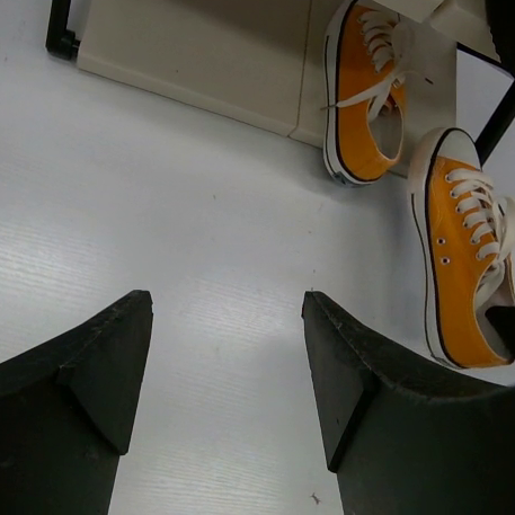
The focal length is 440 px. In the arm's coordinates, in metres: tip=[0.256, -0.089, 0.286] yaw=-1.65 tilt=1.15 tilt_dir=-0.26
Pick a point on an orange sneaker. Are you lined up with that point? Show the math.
Orange sneaker: pixel (468, 233)
Where the gripper would land if it went straight down: (121, 331)
Gap right in the picture ~ 0.298 m
Gap up in the picture ~ 0.090 m
Picture right, in the arm's axes = (cos(yaw), sin(yaw)) = (cos(-1.65), sin(-1.65)) = (-0.079, -0.997)
Picture up, in the arm's axes = (-sin(yaw), cos(yaw)) = (0.997, -0.079)
Move = gap right * picture right + gap up * picture up = 0.298 * (-0.079, -0.997) + 0.090 * (0.997, -0.079) = (0.066, -0.304) m
Goal = tip + move = (0.256, -0.089) + (0.066, -0.304) = (0.322, -0.393) m
Length of the move = sqrt(0.066**2 + (-0.304)**2) = 0.311 m
Lined up (within 0.02 m)? 0.311 >= 0.02, so no
